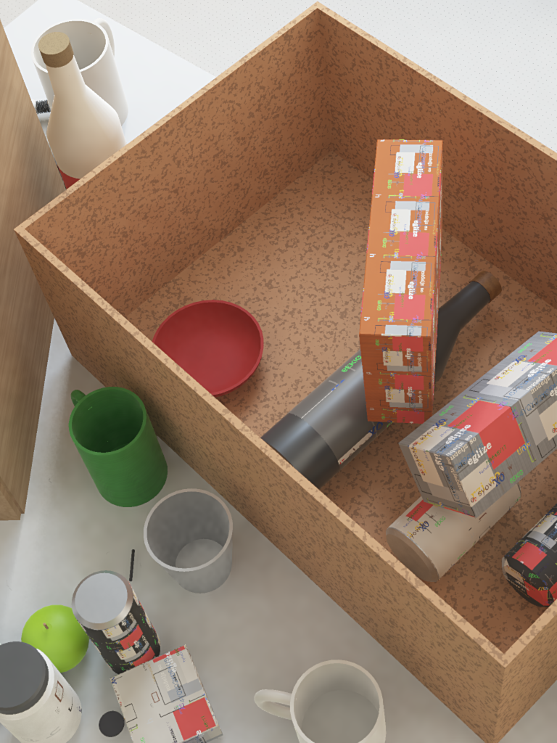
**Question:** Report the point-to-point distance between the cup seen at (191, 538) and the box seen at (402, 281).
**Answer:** ~0.34 meters

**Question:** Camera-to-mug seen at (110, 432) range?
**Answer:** ~1.24 meters

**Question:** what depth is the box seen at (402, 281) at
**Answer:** ~1.06 meters

